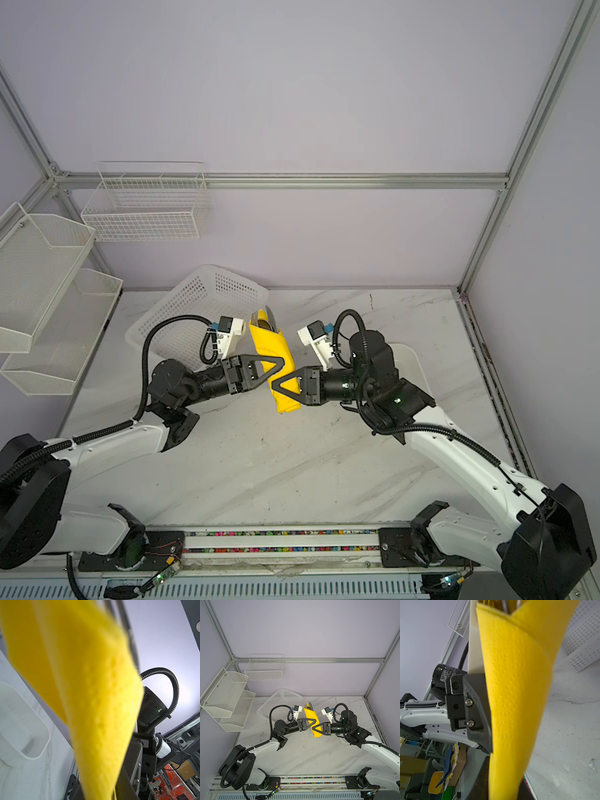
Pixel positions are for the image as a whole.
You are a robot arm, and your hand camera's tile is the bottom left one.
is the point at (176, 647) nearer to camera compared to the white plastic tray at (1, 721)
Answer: No.
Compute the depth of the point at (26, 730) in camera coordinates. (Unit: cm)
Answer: 44.5 centimeters.
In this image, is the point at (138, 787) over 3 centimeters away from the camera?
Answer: Yes.
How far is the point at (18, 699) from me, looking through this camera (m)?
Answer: 0.423 meters.
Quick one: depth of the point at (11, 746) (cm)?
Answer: 30.0 centimeters.
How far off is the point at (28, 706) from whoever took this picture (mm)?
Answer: 432 millimeters.
